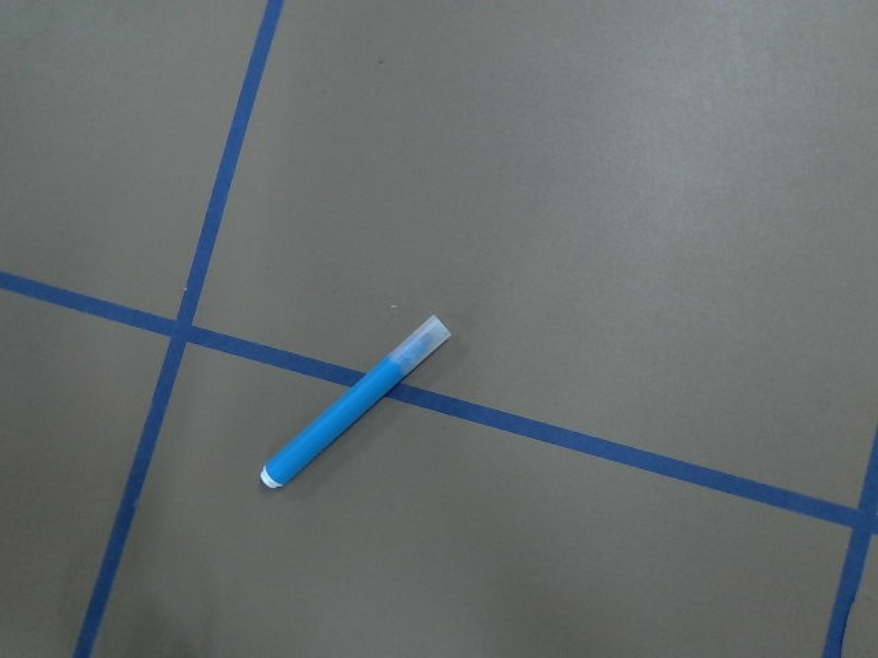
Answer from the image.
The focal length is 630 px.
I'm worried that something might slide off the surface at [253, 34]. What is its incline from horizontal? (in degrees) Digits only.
0
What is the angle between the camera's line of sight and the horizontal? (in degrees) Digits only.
83
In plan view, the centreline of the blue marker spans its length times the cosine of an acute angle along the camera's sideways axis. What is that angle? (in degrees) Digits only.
42
